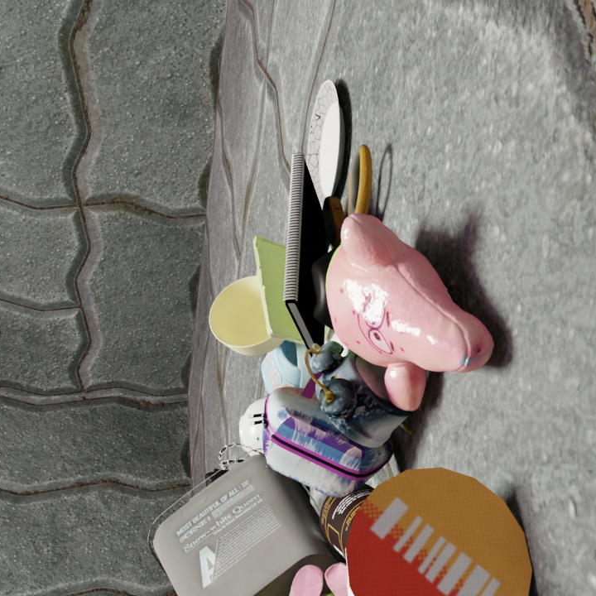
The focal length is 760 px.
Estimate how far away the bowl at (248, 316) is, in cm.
108.2
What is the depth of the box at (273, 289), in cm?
102.9
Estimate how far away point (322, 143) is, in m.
1.061
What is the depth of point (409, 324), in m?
0.599
